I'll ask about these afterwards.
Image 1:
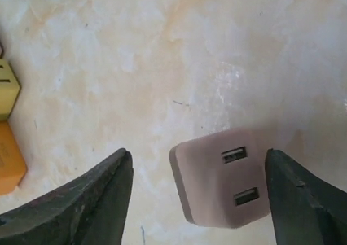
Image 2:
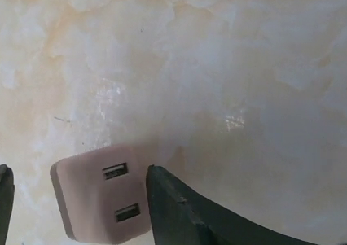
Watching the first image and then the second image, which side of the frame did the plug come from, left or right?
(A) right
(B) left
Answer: A
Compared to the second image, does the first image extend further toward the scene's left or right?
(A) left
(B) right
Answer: A
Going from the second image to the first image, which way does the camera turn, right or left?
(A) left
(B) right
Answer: A
